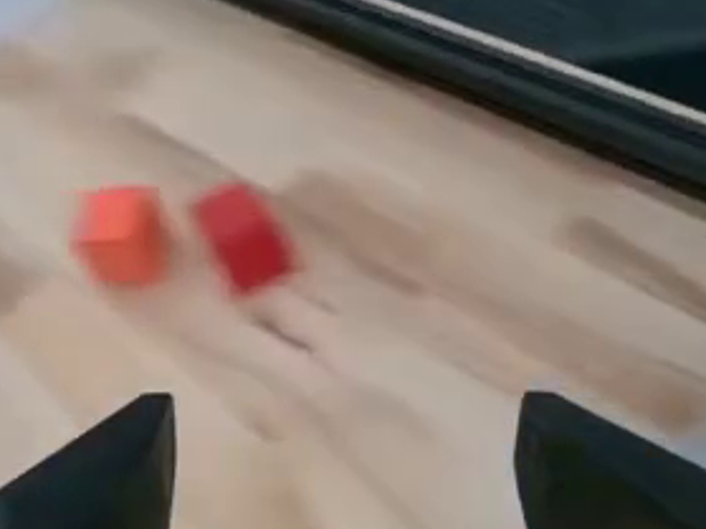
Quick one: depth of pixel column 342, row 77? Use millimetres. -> 429 mm
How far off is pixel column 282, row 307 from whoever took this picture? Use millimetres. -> 341 mm
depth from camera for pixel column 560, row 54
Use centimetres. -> 83.2 cm
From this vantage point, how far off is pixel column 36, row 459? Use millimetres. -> 312 mm
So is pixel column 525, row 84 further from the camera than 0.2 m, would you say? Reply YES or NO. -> YES
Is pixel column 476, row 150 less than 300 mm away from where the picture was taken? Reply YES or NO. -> NO
